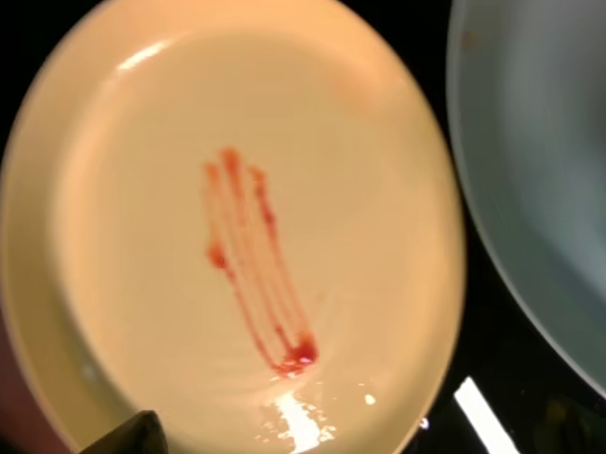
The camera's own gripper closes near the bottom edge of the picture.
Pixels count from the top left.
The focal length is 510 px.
Input: Please say if the yellow plate seen at (231, 262) is on the left or right of the tool.
Output: left
Input: How much further along its pointing direction must the tool tip go to reach the level of the yellow plate seen at (231, 262)? Give it in inches. Number only.
Output: 3.9
